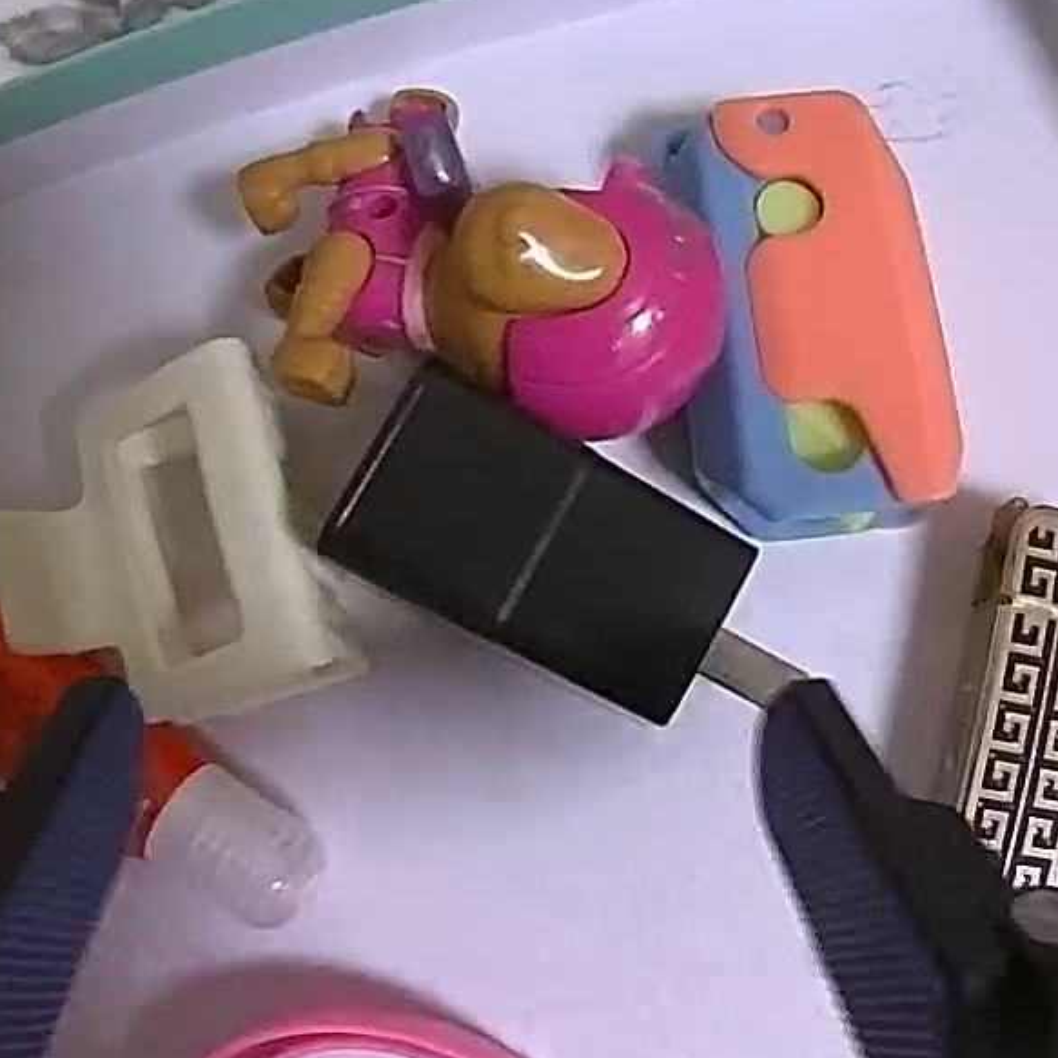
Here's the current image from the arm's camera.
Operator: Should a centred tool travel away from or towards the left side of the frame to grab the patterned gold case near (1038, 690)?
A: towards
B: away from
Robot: B
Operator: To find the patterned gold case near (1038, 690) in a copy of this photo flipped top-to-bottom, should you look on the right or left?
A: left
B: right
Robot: B
